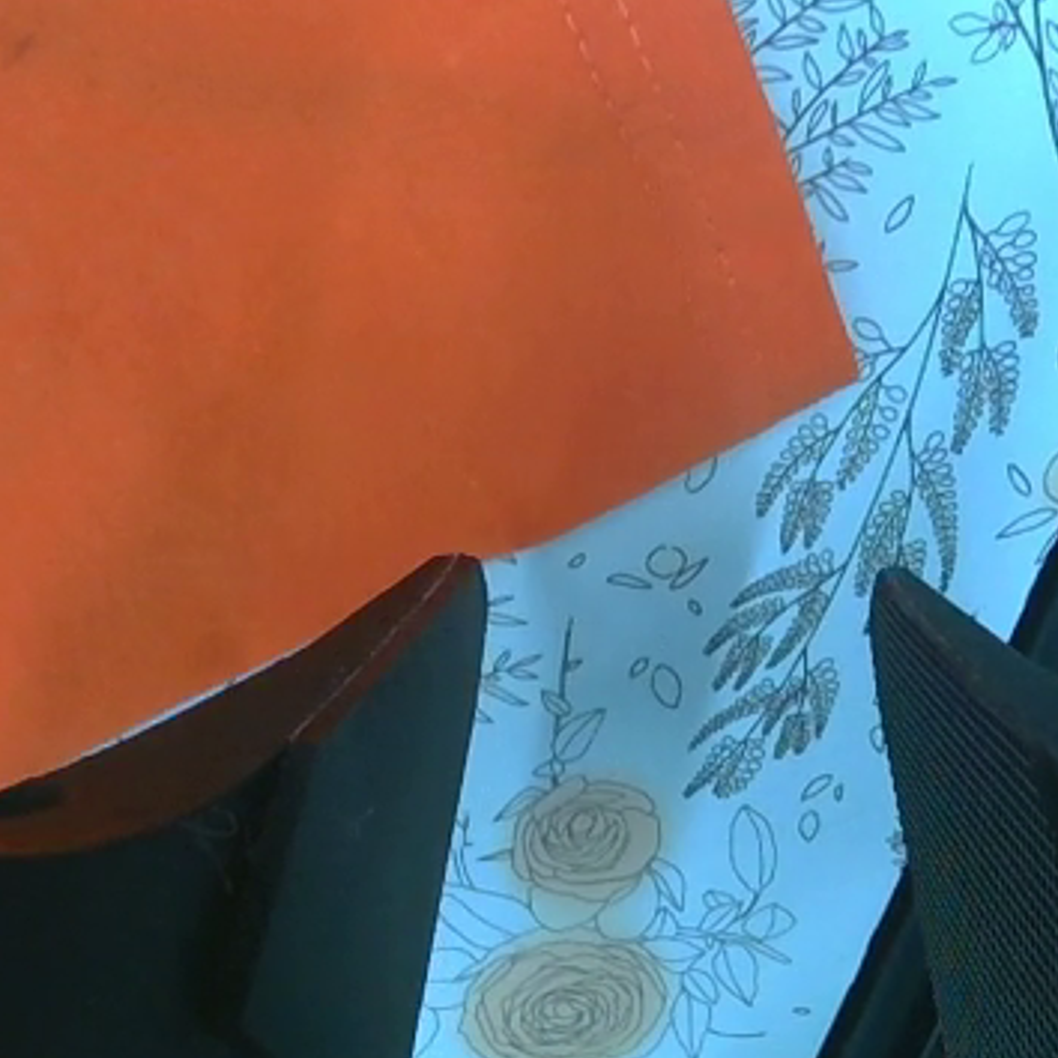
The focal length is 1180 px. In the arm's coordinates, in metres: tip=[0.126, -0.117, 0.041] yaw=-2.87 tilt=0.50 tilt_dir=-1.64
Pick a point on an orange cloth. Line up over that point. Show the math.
Orange cloth: at (273, 207)
Where the gripper would land: (636, 488)
Offset right in the picture ≈ -0.047 m
Offset up in the picture ≈ 0.043 m
Picture right, in the arm's axes = (cos(yaw), sin(yaw)) = (cos(-2.87), sin(-2.87)) = (-0.963, -0.268)
Picture up, in the arm's axes = (-sin(yaw), cos(yaw)) = (0.268, -0.963)
Move = offset right × picture right + offset up × picture up = -0.047 × (-0.963, -0.268) + 0.043 × (0.268, -0.963) = (0.057, -0.029) m
New position = tip + move = (0.126, -0.117) + (0.057, -0.029) = (0.183, -0.146) m
Length of the move = √(0.057² + (-0.029)²) = 0.064 m
Lined up to begin with (within 0.02 m)? 0.064 ≥ 0.02, so no
